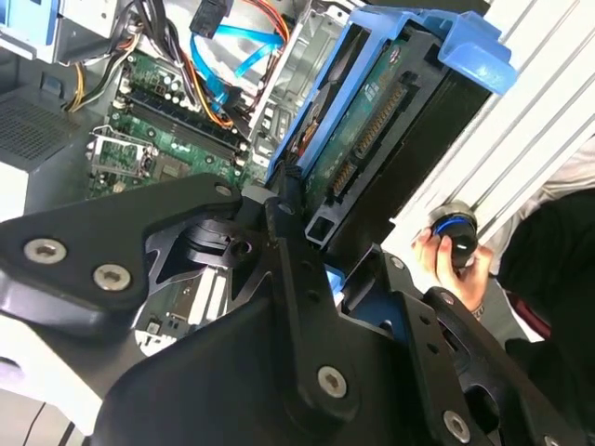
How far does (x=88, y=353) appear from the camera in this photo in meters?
0.062

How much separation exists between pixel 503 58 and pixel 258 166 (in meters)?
0.382

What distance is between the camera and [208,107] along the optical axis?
37.8cm

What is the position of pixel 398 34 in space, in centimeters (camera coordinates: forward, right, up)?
(11.7, 3.3, 6.0)

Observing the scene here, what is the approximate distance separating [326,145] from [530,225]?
2.566ft

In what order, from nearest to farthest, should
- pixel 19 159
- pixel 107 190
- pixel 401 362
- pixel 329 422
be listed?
1. pixel 329 422
2. pixel 401 362
3. pixel 19 159
4. pixel 107 190

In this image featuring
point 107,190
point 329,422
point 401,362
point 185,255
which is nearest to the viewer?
point 329,422

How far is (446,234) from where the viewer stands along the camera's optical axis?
486 mm

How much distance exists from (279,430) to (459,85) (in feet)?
0.327

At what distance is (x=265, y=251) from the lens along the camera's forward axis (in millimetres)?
101

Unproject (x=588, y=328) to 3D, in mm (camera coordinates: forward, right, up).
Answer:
(596, 478, -176)

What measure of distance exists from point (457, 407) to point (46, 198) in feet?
1.401

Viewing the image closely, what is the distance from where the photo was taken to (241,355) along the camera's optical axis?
0.225 feet

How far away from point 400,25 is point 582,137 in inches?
18.66

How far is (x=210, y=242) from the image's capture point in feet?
0.358

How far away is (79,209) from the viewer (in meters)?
0.077

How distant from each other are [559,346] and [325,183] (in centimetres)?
72.0

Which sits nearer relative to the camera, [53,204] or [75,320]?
[75,320]

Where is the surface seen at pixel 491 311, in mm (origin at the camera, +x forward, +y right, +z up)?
(1759, 940, -435)

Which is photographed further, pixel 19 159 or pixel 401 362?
pixel 19 159

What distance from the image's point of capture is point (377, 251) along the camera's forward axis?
5.08 inches

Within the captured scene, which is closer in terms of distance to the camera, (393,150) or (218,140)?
(393,150)

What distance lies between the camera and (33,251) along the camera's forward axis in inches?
2.49
